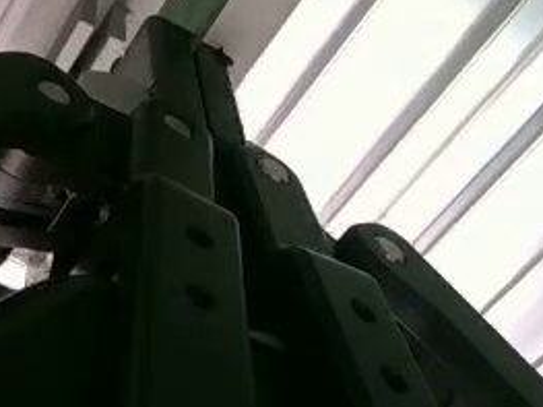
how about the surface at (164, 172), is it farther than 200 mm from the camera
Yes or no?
no
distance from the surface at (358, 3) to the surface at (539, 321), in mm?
161 mm
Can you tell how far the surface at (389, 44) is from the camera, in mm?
273 mm
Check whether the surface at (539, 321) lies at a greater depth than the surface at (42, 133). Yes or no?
yes
